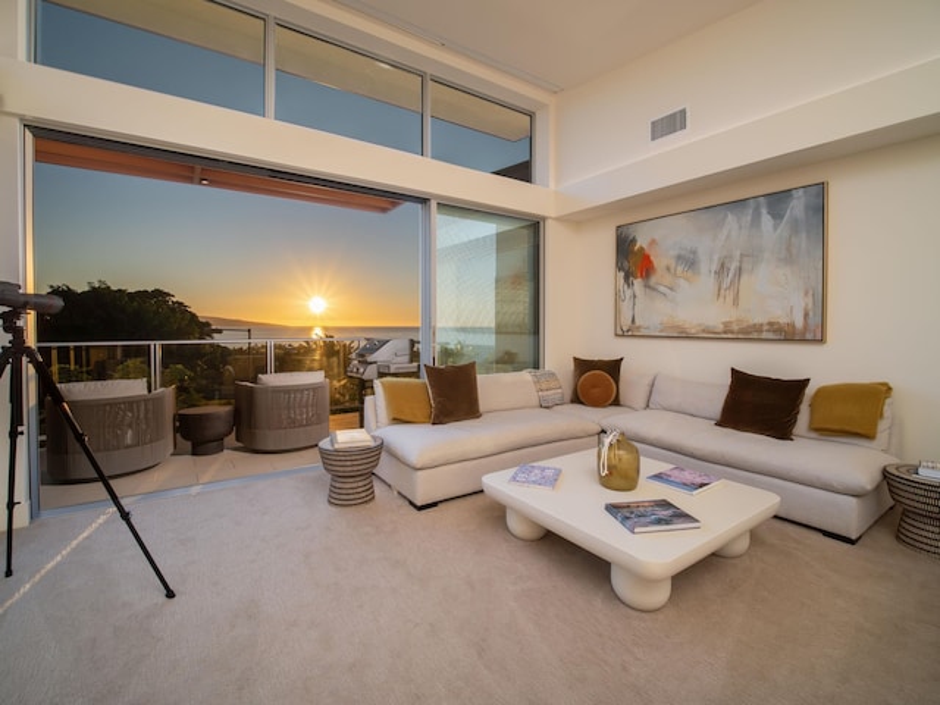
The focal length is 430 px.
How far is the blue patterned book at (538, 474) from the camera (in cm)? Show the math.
Endpoints: (513, 471), (559, 479)
True size: about 25.9 cm
Apparent size = sqrt((559 - 513)^2 + (479 - 471)^2) = 47 px
Depth = focal length * true size / apparent size = 430 * 25.9 / 47 = 237.0 cm
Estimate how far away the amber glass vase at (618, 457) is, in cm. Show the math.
Endpoints: (618, 429), (618, 491)
True size: about 31.8 cm
Apparent size = 491 - 429 = 62 px
Depth = focal length * true size / apparent size = 430 * 31.8 / 62 = 220.5 cm
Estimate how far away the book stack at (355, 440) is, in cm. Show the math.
Endpoints: (330, 440), (374, 438)
True size: about 29.7 cm
Apparent size = sqrt((374 - 330)^2 + (440 - 438)^2) = 44 px
Depth = focal length * true size / apparent size = 430 * 29.7 / 44 = 290.2 cm
